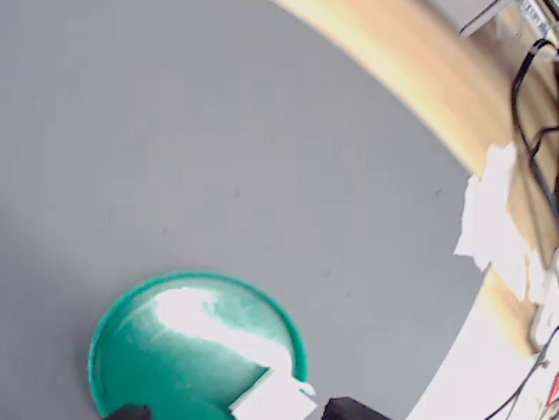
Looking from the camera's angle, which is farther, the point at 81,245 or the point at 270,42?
the point at 270,42

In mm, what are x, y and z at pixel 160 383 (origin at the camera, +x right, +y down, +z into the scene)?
(-43, 67, 136)

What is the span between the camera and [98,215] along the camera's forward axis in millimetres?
143

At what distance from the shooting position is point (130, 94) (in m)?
0.15

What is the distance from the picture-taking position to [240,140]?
163 millimetres

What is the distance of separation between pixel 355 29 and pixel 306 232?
11.0cm

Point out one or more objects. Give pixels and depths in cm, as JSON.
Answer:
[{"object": "terminal", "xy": [273, 400], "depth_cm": 14.3}]

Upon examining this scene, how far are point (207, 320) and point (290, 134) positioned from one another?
0.270ft

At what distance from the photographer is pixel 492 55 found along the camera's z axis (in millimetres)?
231

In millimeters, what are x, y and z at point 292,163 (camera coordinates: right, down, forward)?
(5, -19, 168)

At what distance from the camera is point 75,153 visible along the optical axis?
14.4cm

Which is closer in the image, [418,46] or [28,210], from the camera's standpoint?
[28,210]

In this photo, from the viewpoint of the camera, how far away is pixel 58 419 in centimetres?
12.2

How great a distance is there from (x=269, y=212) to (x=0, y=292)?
11.9cm

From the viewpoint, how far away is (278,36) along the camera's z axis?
17.6 cm

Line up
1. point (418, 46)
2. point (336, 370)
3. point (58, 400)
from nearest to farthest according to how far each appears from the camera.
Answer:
point (58, 400) → point (336, 370) → point (418, 46)

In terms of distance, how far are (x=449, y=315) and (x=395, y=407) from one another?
55 mm

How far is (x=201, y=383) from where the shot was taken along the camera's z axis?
0.462ft
